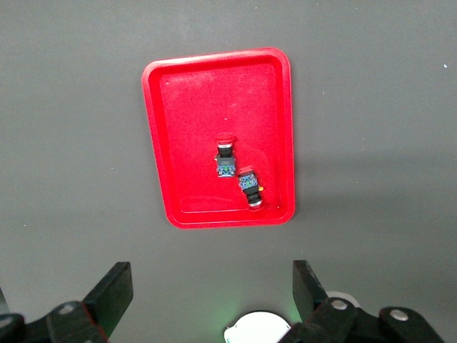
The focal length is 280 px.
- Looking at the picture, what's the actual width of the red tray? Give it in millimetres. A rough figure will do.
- The red tray: about 267 mm.
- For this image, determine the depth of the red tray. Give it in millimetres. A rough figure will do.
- That's 526 mm.
